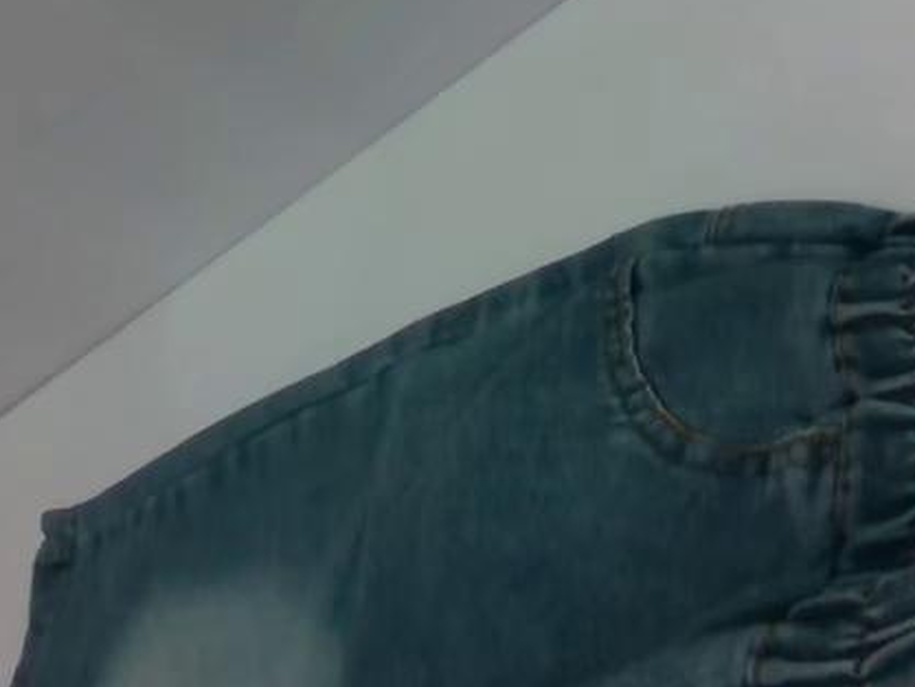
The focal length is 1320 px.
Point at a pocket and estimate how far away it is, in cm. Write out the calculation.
Location: (718, 339)
Endpoints: (726, 249), (726, 466)
Size in pixels = 466 − 249 = 217 px
True size ≈ 5.7 cm
Distance = focal length × true size / size in pixels = 1320 × 5.7 / 217 = 34.7 cm
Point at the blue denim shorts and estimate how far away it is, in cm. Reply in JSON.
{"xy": [753, 462], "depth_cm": 30.9}
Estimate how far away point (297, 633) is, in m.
0.433
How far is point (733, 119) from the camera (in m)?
0.386
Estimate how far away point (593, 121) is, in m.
0.441
